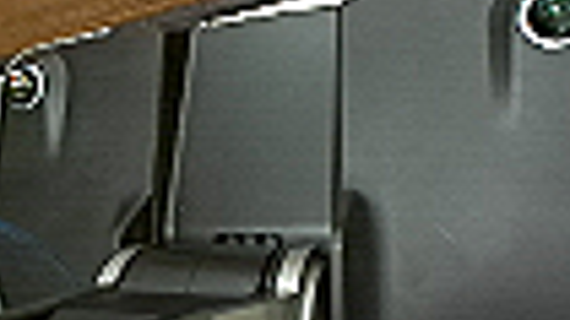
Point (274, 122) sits 49.4cm from the camera.
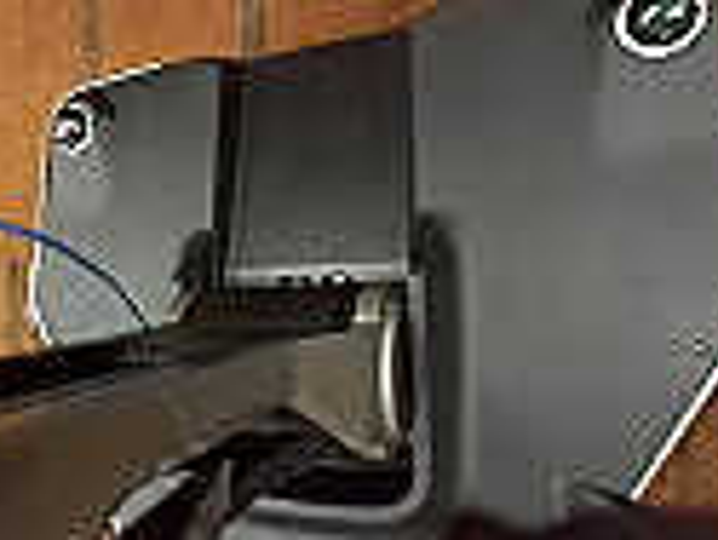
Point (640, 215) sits 37.4cm from the camera.
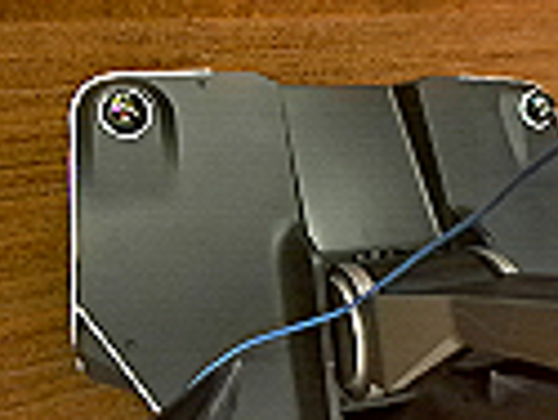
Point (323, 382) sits 37.6cm from the camera.
